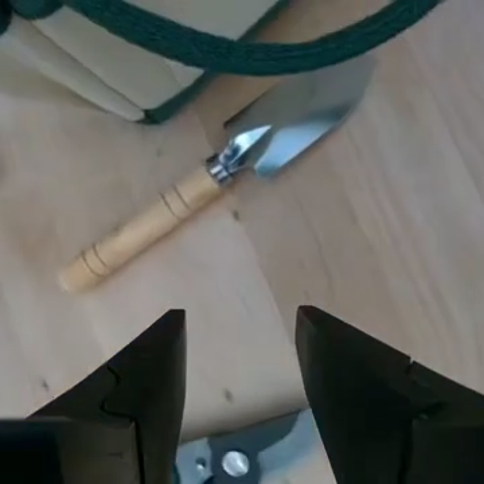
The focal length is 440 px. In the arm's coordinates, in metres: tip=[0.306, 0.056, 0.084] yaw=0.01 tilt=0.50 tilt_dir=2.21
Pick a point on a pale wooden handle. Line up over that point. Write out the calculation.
Pale wooden handle: at (195, 192)
Where the gripper would land: (282, 298)
Gap right in the picture ≈ -0.040 m
Gap up in the picture ≈ 0.049 m
Picture right, in the arm's axes = (cos(yaw), sin(yaw)) = (cos(0.01), sin(0.01)) = (1.000, 0.010)
Picture up, in the arm's axes = (-sin(yaw), cos(yaw)) = (-0.010, 1.000)
Move = gap right × picture right + gap up × picture up = -0.040 × (1.000, 0.010) + 0.049 × (-0.010, 1.000) = (-0.040, 0.049) m
New position = tip + move = (0.306, 0.056) + (-0.040, 0.049) = (0.266, 0.105) m
Length of the move = √((-0.040)² + 0.049²) = 0.063 m
Already lined up (within 0.02 m)? 0.063 ≥ 0.02, so no
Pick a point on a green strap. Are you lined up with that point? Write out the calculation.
Green strap: at (213, 53)
Where the gripper would land: (282, 298)
Gap right in the picture ≈ -0.004 m
Gap up in the picture ≈ 0.067 m
Picture right, in the arm's axes = (cos(yaw), sin(yaw)) = (cos(0.01), sin(0.01)) = (1.000, 0.010)
Picture up, in the arm's axes = (-sin(yaw), cos(yaw)) = (-0.010, 1.000)
Move = gap right × picture right + gap up × picture up = -0.004 × (1.000, 0.010) + 0.067 × (-0.010, 1.000) = (-0.005, 0.067) m
New position = tip + move = (0.306, 0.056) + (-0.005, 0.067) = (0.301, 0.123) m
Length of the move = √((-0.005)² + 0.067²) = 0.067 m
Lined up (within 0.02 m)? 0.067 ≥ 0.02, so no
